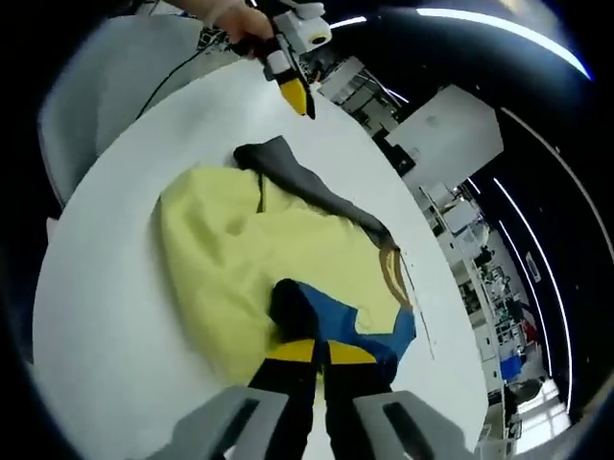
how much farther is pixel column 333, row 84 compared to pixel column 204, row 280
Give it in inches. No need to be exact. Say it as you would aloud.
one hundred sixty-one inches

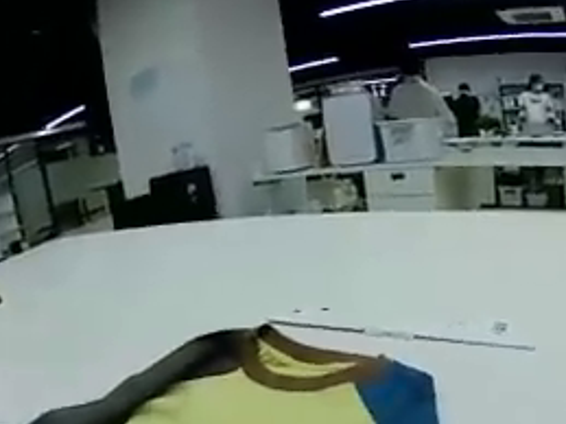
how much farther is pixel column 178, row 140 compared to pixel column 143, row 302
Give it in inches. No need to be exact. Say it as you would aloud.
ninety-two inches

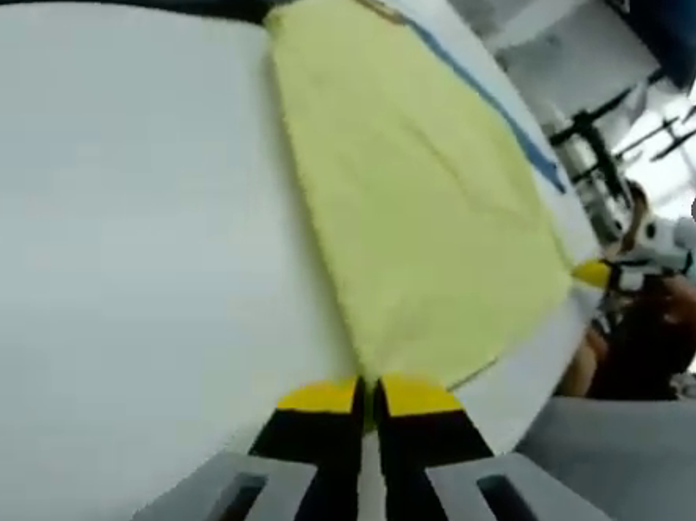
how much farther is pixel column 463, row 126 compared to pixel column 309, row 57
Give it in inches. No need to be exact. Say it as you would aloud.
four inches

